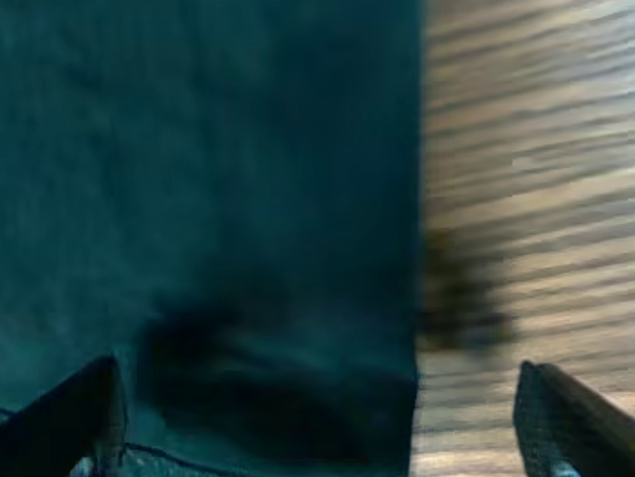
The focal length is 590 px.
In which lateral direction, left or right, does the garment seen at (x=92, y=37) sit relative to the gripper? To grasp the garment seen at (x=92, y=37), the jaws have to slide left.
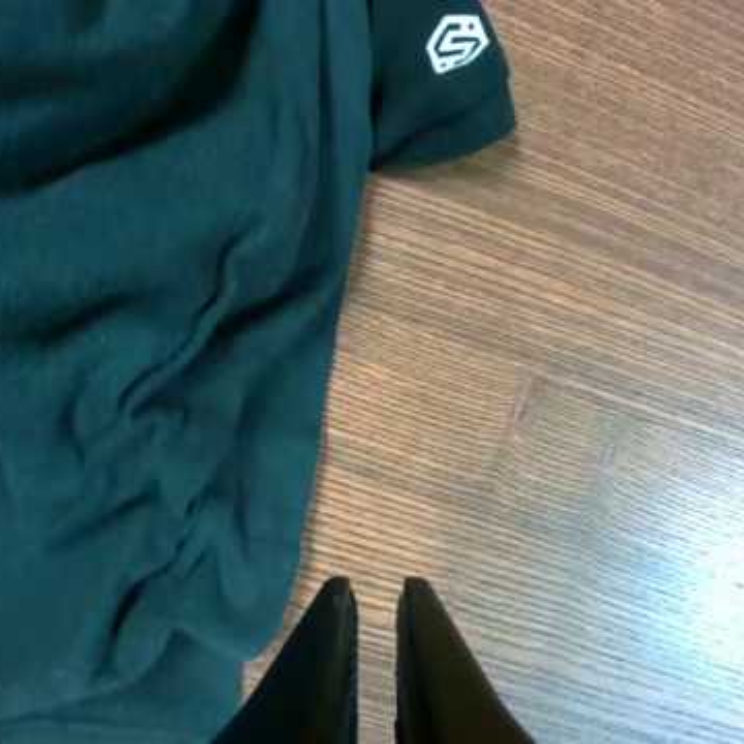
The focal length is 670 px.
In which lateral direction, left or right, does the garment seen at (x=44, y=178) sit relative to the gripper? To grasp the garment seen at (x=44, y=178), the jaws have to slide left.
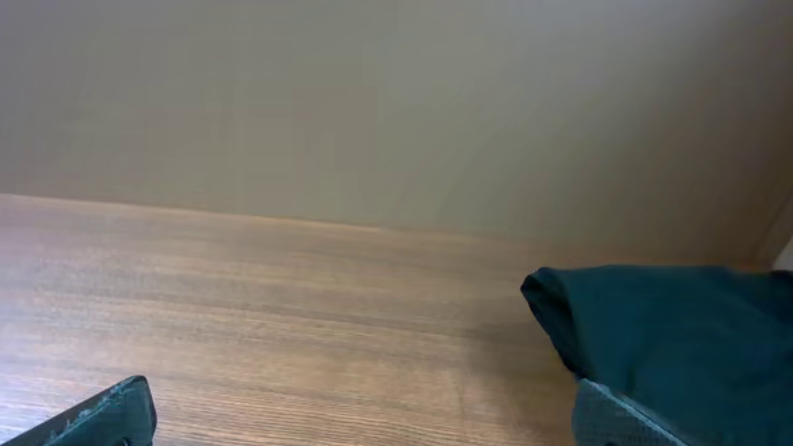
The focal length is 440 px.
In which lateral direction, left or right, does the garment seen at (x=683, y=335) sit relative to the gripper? To grasp the garment seen at (x=683, y=335), the jaws have to slide right.
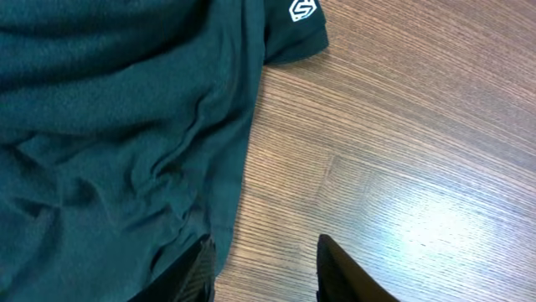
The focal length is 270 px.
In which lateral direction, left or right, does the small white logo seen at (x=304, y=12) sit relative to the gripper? To grasp the small white logo seen at (x=304, y=12), the jaws have to slide right.
